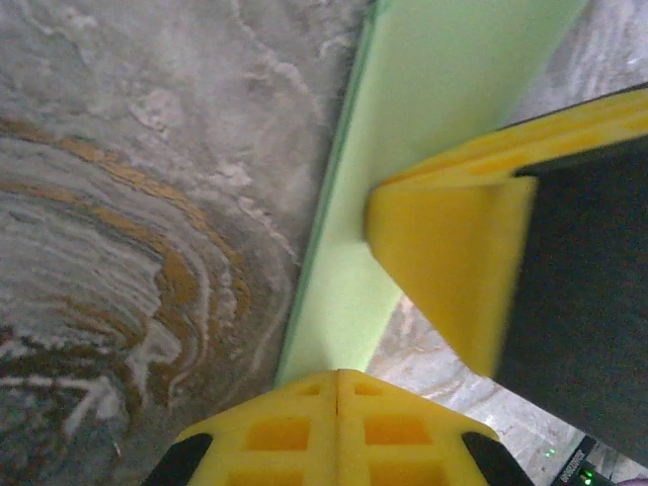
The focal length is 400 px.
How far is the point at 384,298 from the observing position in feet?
0.34

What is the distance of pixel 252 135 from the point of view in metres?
0.07

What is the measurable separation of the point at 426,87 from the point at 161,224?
0.07 m

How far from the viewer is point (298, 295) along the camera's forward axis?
8.5 cm

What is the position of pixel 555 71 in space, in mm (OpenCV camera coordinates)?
(76, -57, 131)

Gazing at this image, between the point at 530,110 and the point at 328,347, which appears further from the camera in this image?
the point at 530,110

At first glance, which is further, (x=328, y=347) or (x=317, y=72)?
(x=328, y=347)

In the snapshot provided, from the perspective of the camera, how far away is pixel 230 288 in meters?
0.07

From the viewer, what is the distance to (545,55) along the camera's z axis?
124 millimetres

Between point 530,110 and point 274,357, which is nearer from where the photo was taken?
point 274,357

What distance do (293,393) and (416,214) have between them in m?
0.04

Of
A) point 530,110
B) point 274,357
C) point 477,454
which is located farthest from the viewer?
point 530,110

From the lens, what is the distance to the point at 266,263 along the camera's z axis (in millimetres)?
77

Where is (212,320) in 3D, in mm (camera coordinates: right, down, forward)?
(-21, 14, 73)

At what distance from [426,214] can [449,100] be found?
4.2 centimetres

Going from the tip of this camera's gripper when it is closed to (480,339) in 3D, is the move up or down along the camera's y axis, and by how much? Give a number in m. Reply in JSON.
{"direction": "up", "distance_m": 0.019}

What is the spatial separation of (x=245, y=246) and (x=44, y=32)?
1.61 inches

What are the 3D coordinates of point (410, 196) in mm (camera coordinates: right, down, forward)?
(15, -9, 74)

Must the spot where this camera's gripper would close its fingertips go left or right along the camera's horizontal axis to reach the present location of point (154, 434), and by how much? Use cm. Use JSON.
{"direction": "left", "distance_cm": 3.3}

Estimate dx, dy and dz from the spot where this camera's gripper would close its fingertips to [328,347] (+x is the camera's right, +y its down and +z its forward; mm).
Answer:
(-1, -10, 2)

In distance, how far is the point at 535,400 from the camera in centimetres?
6.5

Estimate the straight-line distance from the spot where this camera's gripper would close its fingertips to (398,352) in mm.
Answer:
31

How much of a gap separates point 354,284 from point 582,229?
52 mm

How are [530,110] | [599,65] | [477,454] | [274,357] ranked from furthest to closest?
[599,65] → [530,110] → [274,357] → [477,454]

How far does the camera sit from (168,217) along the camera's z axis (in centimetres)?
6.2

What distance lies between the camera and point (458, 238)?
66mm
